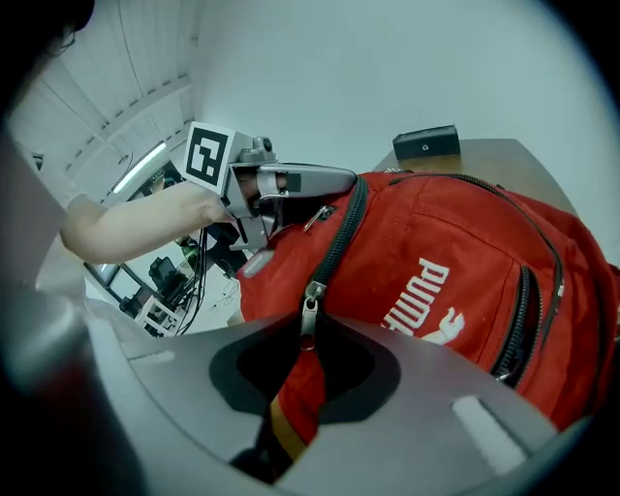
Is distance camera to the black zipper track seen at [339, 243] smaller than 0.06 metres?
Nope
From this vantage point, how far off is the surface at [402, 149], in m?
0.442 metres
Is the surface at [241, 188] more distant from the camera than 0.2 metres?
Nope
What depth does the camera see the surface at [257, 273] at, in m?
0.190 metres
what is distance of the surface at [205, 201] to the camera
(Unit: m)
0.145 metres
which one closer to camera, the surface at [333, 256] or the surface at [215, 289]?
The surface at [333, 256]
the camera and the surface at [211, 317] less than 4 metres apart?
Yep
